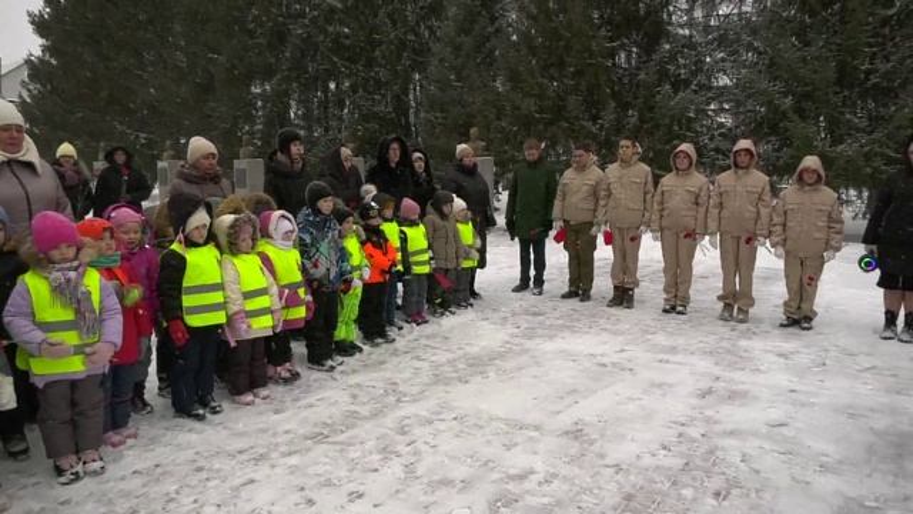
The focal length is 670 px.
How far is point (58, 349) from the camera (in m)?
3.789
